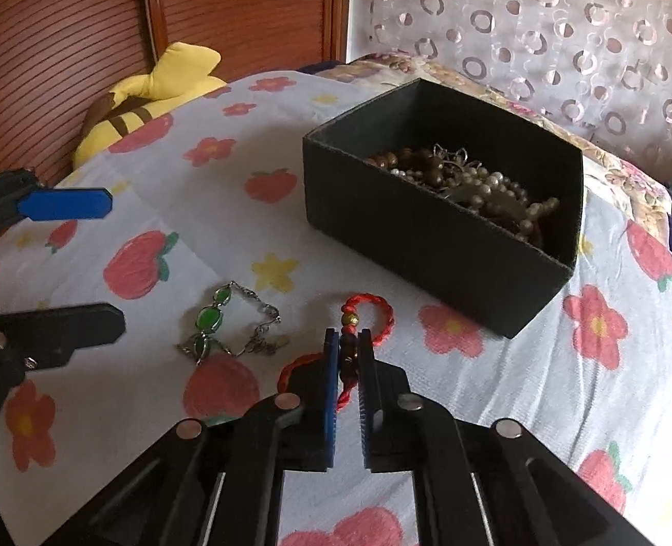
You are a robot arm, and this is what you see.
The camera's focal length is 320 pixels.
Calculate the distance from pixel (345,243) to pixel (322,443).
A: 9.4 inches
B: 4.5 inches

B: 4.5 inches

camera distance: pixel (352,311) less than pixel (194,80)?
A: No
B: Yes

B: Yes

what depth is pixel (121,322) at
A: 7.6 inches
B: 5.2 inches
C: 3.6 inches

C: 3.6 inches

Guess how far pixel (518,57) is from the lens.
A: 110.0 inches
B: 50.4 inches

B: 50.4 inches

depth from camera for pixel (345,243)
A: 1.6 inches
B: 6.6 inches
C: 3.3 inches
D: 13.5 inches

B: 6.6 inches

